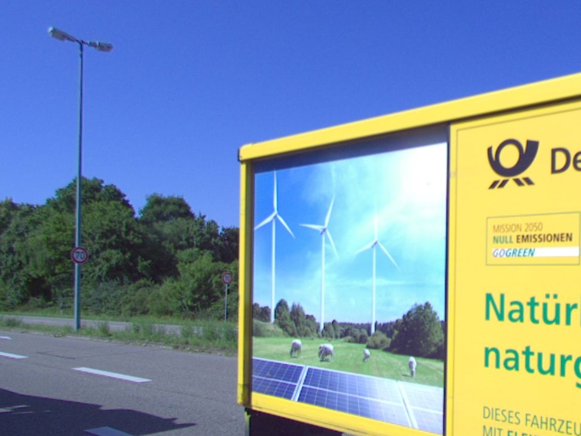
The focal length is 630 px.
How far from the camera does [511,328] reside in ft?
7.49

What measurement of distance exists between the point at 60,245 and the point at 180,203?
737 inches

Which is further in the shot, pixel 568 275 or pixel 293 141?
pixel 293 141

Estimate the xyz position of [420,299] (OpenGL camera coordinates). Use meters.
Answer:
(0.57, -0.34, -2.71)

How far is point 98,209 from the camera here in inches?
2262

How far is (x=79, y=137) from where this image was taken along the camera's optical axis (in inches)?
961

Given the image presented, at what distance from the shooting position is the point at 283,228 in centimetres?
352

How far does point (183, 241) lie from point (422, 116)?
63949 millimetres

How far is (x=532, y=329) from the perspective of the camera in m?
2.22

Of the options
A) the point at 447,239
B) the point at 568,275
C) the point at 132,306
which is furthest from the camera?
the point at 132,306

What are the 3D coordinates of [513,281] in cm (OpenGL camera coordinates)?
(85, -23, -233)

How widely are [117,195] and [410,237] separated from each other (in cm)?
6252

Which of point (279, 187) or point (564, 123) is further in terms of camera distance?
point (279, 187)

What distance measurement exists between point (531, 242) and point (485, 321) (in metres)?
0.35

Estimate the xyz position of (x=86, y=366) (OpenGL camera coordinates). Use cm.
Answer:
(-408, -298, -1355)

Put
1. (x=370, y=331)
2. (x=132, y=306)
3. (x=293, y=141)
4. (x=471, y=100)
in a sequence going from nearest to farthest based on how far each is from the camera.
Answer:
(x=471, y=100), (x=370, y=331), (x=293, y=141), (x=132, y=306)

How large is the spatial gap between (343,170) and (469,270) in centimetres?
92

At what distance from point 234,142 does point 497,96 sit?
1639mm

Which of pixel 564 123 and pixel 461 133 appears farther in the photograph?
pixel 461 133

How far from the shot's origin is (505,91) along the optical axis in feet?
7.83

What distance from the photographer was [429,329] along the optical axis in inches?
104

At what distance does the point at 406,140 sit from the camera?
2.87m

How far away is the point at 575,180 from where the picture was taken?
7.16 feet
